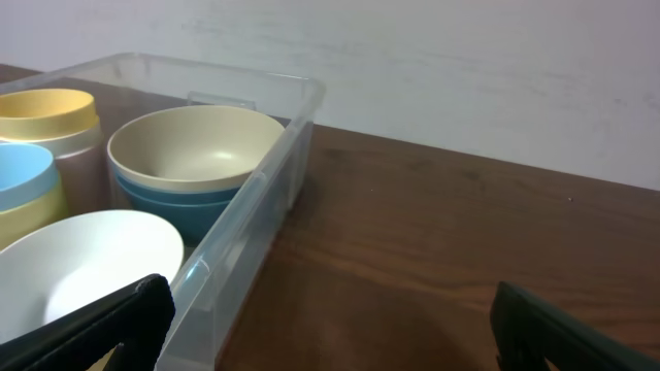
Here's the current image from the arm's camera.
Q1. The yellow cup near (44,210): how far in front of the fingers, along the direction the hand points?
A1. ~14.5 centimeters

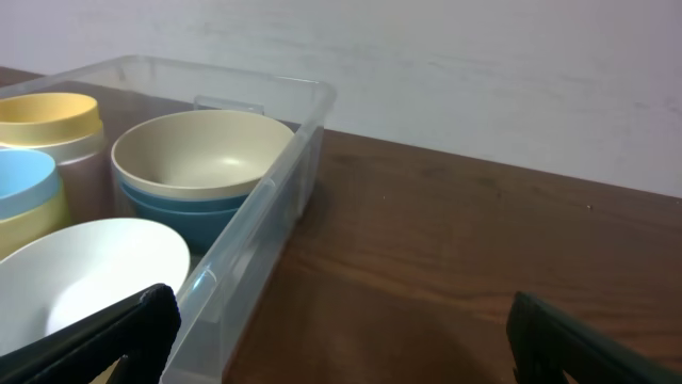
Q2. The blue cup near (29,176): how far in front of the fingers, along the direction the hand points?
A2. ~16.2 centimeters

